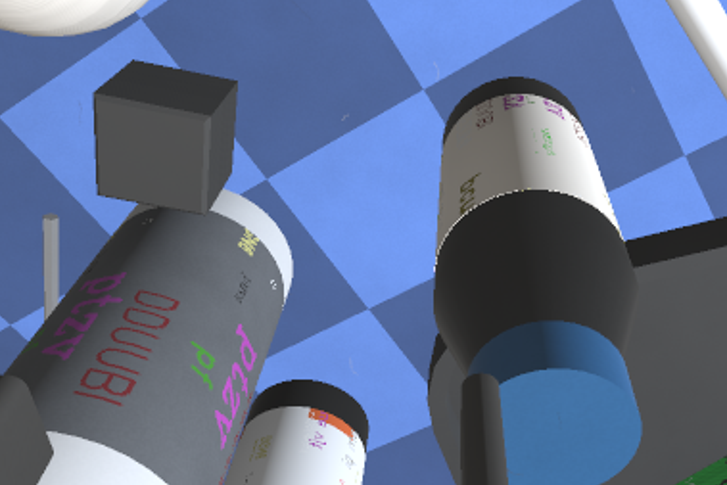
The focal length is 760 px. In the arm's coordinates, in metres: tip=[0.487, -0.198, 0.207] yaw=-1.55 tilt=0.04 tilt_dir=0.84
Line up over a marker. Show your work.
Marker: at (722, 50)
Going straight down, the gripper lands at: (360, 90)
Error right in the image ≈ 0.102 m
Error up in the image ≈ 0.016 m
Image right, in the arm's axes = (cos(yaw), sin(yaw)) = (cos(-1.55), sin(-1.55)) = (0.021, -1.000)
Image up, in the arm's axes = (-sin(yaw), cos(yaw)) = (1.000, 0.021)
Move = error right * image right + error up * image up = 0.102 * (0.021, -1.000) + 0.016 * (1.000, 0.021) = (0.018, -0.102) m
Target = tip + move = (0.487, -0.198) + (0.018, -0.102) = (0.505, -0.300) m
Length of the move = sqrt(0.018^2 + (-0.102)^2) = 0.104 m
Lined up already (within 0.02 m)? 0.104 >= 0.02, so no
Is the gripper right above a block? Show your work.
Block: at (164, 137)
Going straight down, the gripper lands at: (360, 90)
Error right in the image ≈ -0.050 m
Error up in the image ≈ -0.002 m
Image right, in the arm's axes = (cos(yaw), sin(yaw)) = (cos(-1.55), sin(-1.55)) = (0.021, -1.000)
Image up, in the arm's axes = (-sin(yaw), cos(yaw)) = (1.000, 0.021)
Move = error right * image right + error up * image up = -0.050 * (0.021, -1.000) + (-0.002) * (1.000, 0.021) = (-0.003, 0.050) m
Target = tip + move = (0.487, -0.198) + (-0.003, 0.050) = (0.484, -0.148) m
Length of the move = sqrt((-0.003)^2 + 0.050^2) = 0.050 m
Lined up (within 0.02 m)? 0.050 >= 0.02, so no
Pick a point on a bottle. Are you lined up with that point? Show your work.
Bottle: at (538, 284)
Going straight down, the gripper lands at: (360, 90)
Error right in the image ≈ 0.045 m
Error up in the image ≈ -0.001 m
Image right, in the arm's axes = (cos(yaw), sin(yaw)) = (cos(-1.55), sin(-1.55)) = (0.021, -1.000)
Image up, in the arm's axes = (-sin(yaw), cos(yaw)) = (1.000, 0.021)
Move = error right * image right + error up * image up = 0.045 * (0.021, -1.000) + (-0.001) * (1.000, 0.021) = (0.000, -0.045) m
Target = tip + move = (0.487, -0.198) + (0.000, -0.045) = (0.487, -0.243) m
Length of the move = sqrt(0.000^2 + (-0.045)^2) = 0.045 m
Lined up (within 0.02 m)? 0.045 >= 0.02, so no
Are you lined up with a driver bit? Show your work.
Driver bit: at (50, 261)
Going straight down, the gripper lands at: (360, 90)
Error right in the image ≈ -0.108 m
Error up in the image ≈ -0.060 m
Image right, in the arm's axes = (cos(yaw), sin(yaw)) = (cos(-1.55), sin(-1.55)) = (0.021, -1.000)
Image up, in the arm's axes = (-sin(yaw), cos(yaw)) = (1.000, 0.021)
Move = error right * image right + error up * image up = -0.108 * (0.021, -1.000) + (-0.060) * (1.000, 0.021) = (-0.062, 0.107) m
Target = tip + move = (0.487, -0.198) + (-0.062, 0.107) = (0.425, -0.091) m
Length of the move = sqrt((-0.062)^2 + 0.107^2) = 0.124 m
Lined up (within 0.02 m)? 0.124 >= 0.02, so no
